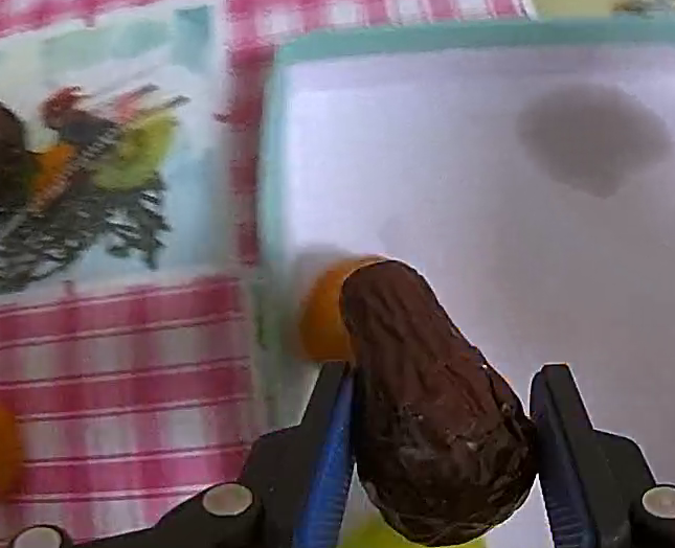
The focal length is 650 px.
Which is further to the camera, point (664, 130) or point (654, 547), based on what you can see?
point (664, 130)

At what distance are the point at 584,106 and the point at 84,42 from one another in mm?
206

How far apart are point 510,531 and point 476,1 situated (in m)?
0.199

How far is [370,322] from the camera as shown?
0.115 m

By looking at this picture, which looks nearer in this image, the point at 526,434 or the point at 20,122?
the point at 526,434

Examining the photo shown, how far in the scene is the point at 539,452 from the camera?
0.331 ft

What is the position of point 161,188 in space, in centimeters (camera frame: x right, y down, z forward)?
(-6.3, -2.9, 22.2)

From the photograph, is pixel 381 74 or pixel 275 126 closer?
pixel 275 126

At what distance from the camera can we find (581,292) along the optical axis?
0.196m

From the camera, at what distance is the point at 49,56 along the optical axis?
9.64 inches

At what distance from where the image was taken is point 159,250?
0.701 ft

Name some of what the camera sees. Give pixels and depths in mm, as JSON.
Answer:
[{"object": "dark brown avocado", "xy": [428, 416], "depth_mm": 101}, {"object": "white tray", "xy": [637, 61], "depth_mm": 220}, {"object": "checked tablecloth", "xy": [93, 364], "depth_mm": 200}]

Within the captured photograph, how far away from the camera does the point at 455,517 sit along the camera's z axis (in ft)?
0.327

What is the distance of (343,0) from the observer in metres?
0.243

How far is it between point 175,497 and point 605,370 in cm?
13.7

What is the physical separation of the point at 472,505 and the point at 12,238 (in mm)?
193

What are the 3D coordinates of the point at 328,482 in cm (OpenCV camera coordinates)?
(-0.2, 3.0, 8.8)

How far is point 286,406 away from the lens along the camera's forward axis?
0.168 m
